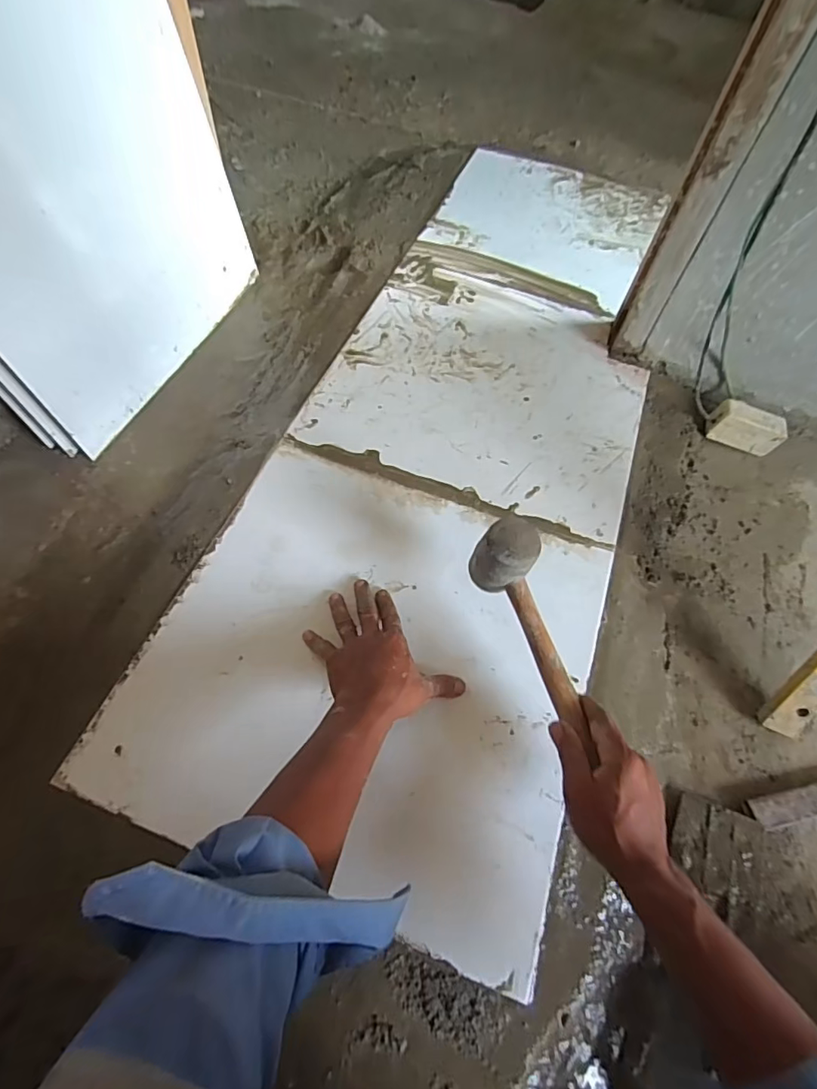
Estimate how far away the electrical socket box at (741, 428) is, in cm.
83.2
